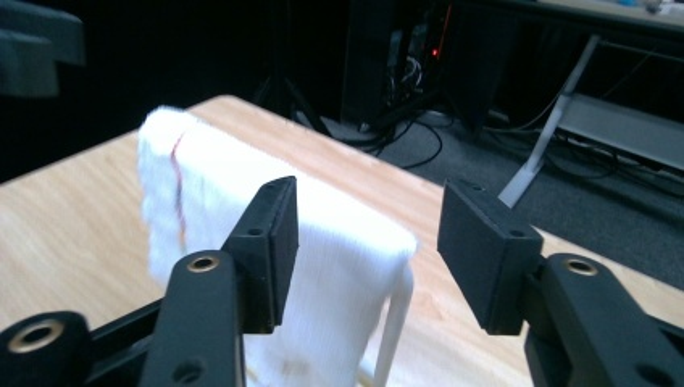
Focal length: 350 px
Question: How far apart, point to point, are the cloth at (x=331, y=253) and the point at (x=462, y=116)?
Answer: It comes to 171 centimeters.

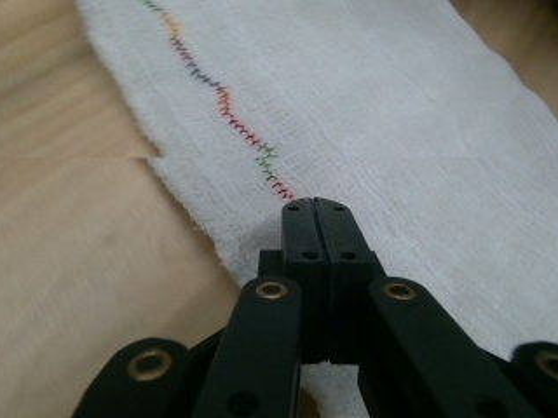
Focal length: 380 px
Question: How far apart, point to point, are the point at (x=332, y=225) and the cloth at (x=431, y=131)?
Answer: It comes to 9 centimeters.

